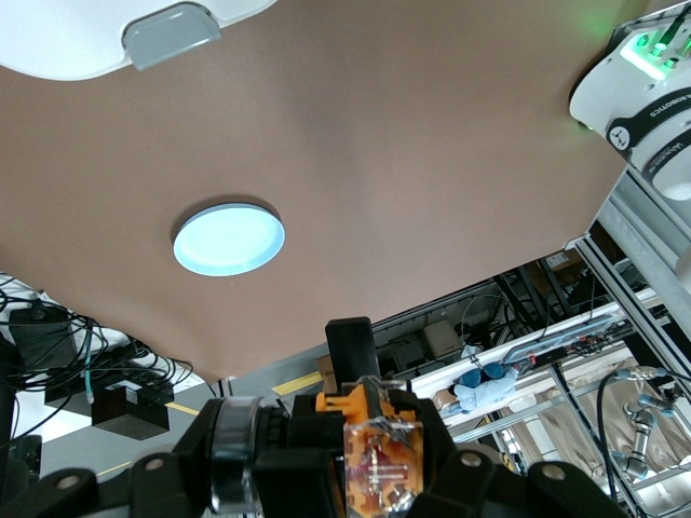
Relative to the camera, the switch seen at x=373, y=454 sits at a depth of 12.4 cm.
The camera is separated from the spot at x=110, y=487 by 10.8 cm.
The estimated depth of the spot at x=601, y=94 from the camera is 65.0 cm.
